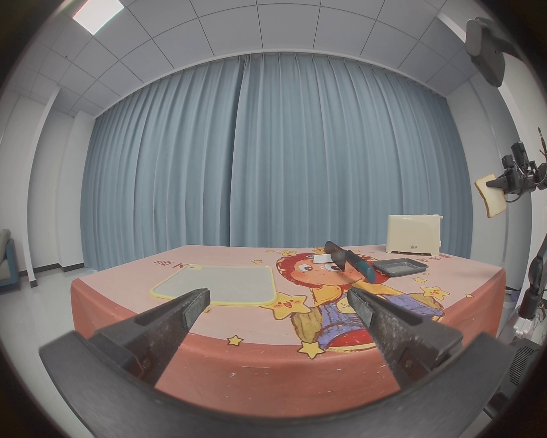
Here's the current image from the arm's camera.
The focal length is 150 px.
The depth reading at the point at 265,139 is 47 inches.
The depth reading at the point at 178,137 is 48 inches.
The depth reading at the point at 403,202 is 43 inches.
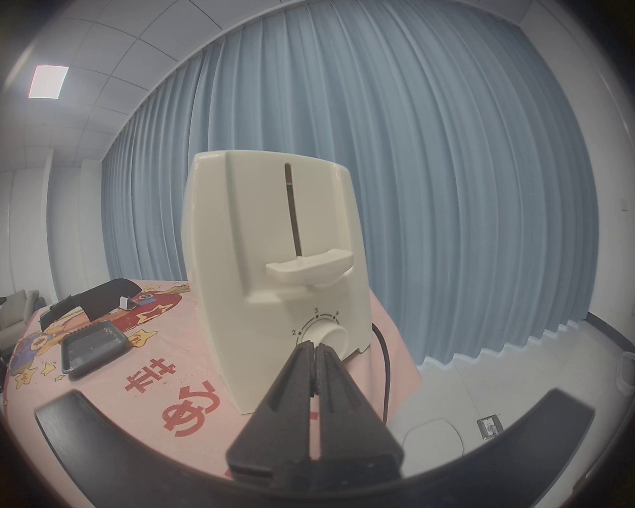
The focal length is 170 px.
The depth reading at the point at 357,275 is 5 inches.
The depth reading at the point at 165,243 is 47 inches.
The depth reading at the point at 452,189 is 26 inches.
